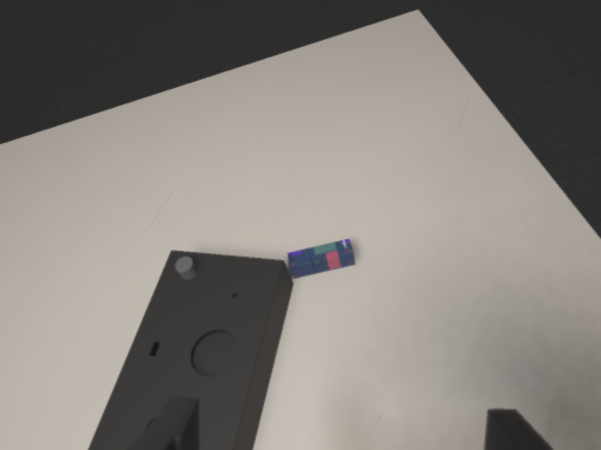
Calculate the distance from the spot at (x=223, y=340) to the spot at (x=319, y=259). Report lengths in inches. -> approximately 4 inches
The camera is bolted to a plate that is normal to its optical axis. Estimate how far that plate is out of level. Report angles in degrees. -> approximately 37°
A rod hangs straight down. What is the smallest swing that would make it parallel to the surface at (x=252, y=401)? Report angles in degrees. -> approximately 0°
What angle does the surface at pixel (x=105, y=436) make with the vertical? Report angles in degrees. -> approximately 90°
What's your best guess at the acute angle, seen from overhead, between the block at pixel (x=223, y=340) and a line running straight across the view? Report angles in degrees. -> approximately 78°
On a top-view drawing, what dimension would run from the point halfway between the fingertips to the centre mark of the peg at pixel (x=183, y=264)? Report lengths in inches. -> approximately 9 inches
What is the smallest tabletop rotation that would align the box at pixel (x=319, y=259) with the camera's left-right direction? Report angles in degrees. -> approximately 9°
